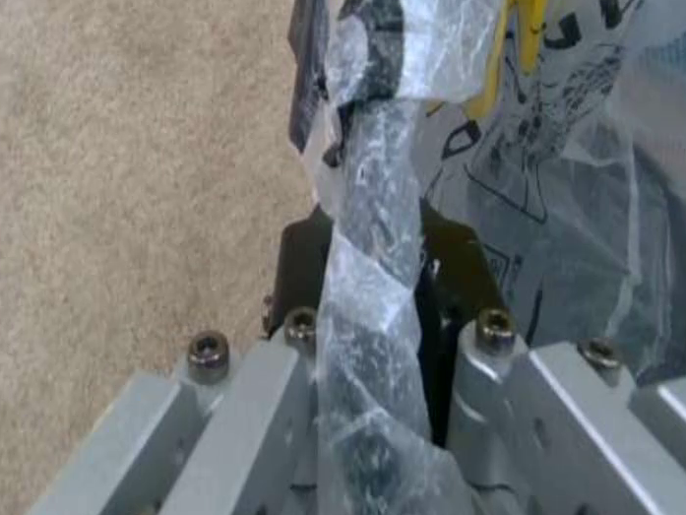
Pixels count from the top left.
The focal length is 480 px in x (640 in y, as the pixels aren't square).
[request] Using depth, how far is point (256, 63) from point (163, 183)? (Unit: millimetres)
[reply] 94
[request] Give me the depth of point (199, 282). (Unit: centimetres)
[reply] 33.0
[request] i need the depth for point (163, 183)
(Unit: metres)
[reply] 0.341
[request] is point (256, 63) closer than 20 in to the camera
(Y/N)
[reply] Y.
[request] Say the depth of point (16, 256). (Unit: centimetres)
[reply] 34.7
